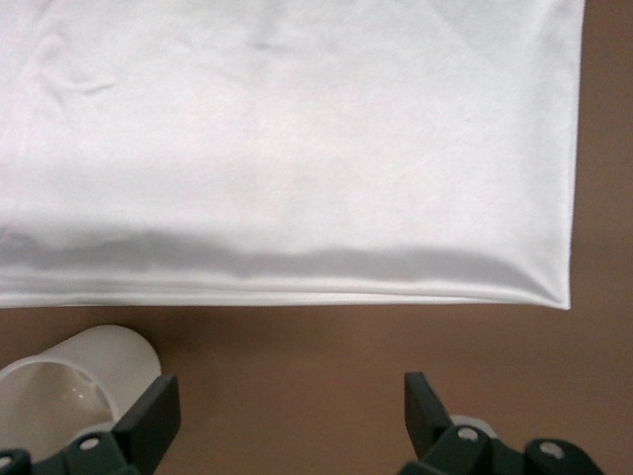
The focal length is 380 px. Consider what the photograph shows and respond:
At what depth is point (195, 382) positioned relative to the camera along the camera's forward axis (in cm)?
32.9

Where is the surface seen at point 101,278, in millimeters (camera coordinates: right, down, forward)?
(-177, 32, 310)

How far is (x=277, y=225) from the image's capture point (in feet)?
1.03

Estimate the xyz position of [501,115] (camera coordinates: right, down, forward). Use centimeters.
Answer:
(15.2, -10.3, 31.5)

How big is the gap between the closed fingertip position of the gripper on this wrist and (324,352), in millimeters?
169

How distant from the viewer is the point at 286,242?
31.3 cm

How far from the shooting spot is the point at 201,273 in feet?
1.02

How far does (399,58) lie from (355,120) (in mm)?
62

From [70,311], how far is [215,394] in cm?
14.2

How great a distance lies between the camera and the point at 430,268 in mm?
314

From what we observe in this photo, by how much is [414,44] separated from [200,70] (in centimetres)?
17.8

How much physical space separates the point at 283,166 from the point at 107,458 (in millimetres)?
248

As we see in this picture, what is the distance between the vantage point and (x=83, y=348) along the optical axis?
0.27 metres

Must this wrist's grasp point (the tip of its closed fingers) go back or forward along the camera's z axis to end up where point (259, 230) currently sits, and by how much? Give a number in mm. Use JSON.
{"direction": "forward", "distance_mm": 149}

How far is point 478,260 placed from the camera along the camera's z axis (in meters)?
0.32

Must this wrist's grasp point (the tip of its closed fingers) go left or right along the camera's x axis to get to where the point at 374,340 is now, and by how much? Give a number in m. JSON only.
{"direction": "right", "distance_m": 0.058}

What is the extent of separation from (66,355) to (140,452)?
0.17m

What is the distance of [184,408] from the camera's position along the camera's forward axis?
0.33 meters

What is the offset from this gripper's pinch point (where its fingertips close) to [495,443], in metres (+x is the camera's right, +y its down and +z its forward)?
(0.058, -0.005, -0.062)

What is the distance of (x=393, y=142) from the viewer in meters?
0.32

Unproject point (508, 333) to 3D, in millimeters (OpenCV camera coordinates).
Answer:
(165, 82, 330)

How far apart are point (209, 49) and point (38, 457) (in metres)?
0.33
